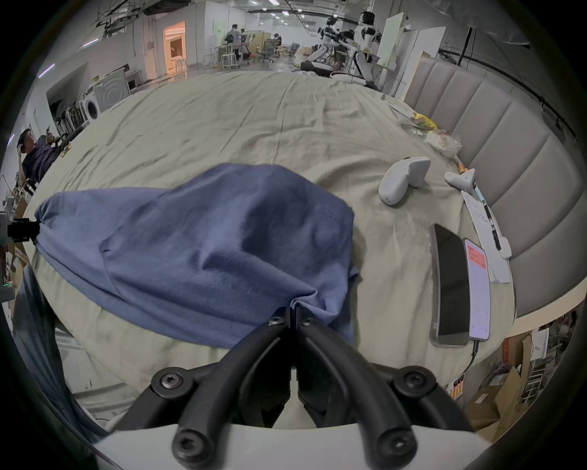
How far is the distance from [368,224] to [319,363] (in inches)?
6.25

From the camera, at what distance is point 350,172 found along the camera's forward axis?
0.23m

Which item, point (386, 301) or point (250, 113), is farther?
point (250, 113)

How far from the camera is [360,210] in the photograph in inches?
7.61

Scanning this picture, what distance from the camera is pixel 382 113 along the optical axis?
1.320ft

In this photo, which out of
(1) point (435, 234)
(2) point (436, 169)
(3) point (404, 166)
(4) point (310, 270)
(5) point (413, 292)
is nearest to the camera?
(4) point (310, 270)

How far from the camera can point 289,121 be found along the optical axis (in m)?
0.28

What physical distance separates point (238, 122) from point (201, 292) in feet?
0.97

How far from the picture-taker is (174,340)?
103 mm

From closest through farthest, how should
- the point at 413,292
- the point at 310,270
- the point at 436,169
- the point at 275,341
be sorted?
the point at 275,341 → the point at 310,270 → the point at 413,292 → the point at 436,169

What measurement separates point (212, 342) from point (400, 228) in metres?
0.23

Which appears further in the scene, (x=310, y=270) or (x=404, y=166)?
(x=404, y=166)

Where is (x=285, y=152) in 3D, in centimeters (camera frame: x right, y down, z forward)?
(-1.2, -11.8, 23.0)

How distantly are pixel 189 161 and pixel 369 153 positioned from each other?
28.5 cm

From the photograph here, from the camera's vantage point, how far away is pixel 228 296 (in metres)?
0.12

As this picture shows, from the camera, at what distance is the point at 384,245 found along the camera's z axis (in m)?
0.17

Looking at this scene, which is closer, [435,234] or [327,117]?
[435,234]

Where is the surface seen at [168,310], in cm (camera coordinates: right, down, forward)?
(-10.4, 6.2, 11.1)

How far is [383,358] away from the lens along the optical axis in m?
0.12

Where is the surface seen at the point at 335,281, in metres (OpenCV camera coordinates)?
(0.031, 0.034, 0.125)

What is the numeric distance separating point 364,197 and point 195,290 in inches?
8.16

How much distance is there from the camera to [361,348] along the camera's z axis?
4.72 inches

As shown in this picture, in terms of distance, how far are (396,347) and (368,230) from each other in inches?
4.91
